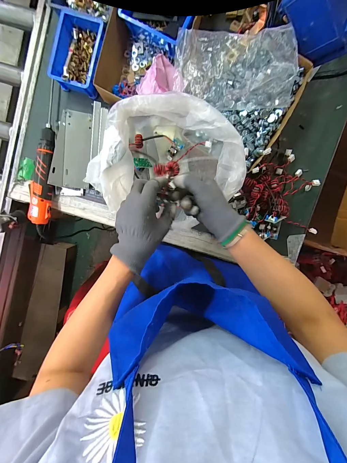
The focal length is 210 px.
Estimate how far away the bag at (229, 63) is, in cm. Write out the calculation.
Opposite edges: (175, 66), (298, 66)
Real span ≈ 25.1 cm
Span in the image = 298 − 175 = 123 px
Depth = focal length × real span / span in the image = 210 × 25.1 / 123 = 42.9 cm
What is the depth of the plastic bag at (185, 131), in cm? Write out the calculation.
Opposite edges: (87, 164), (245, 164)
Real span ≈ 32.6 cm
Span in the image = 245 − 87 = 158 px
Depth = focal length × real span / span in the image = 210 × 32.6 / 158 = 43.3 cm
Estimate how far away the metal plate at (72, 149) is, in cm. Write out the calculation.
Opposite edges: (77, 111), (66, 187)
Real span ≈ 19.1 cm
Span in the image = √((77 − 66)² + (187 − 111)²) = 77 px
Depth = focal length × real span / span in the image = 210 × 19.1 / 77 = 52.1 cm
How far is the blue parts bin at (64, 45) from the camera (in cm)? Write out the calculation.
Opposite edges: (84, 13), (68, 91)
Real span ≈ 18.5 cm
Span in the image = √((84 − 68)² + (91 − 13)²) = 80 px
Depth = focal length × real span / span in the image = 210 × 18.5 / 80 = 48.6 cm
